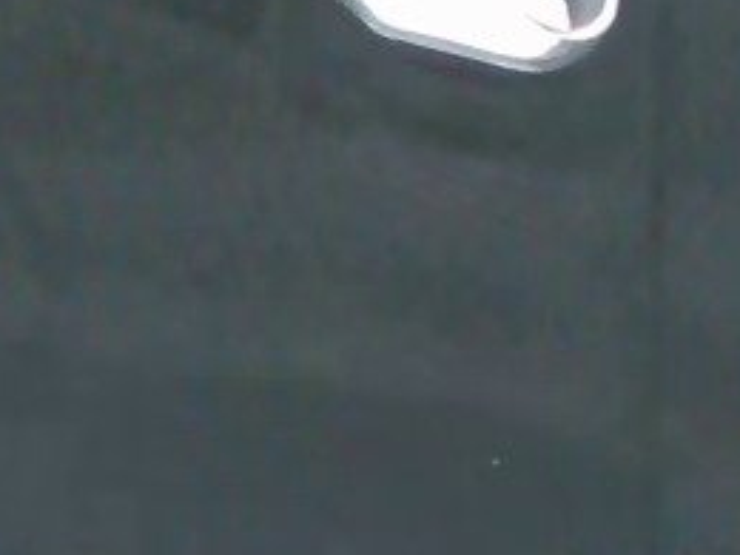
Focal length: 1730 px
Does pixel (357,103) fall at a range of less than 200 mm from the camera?
No.
Does pixel (206,112) fall at a range of less than 200 mm from the camera?
No.
Does pixel (619,388) fall at a range of less than 200 mm from the camera?
No.
Does pixel (431,297) fall at a range of less than 200 mm from the camera?
No.
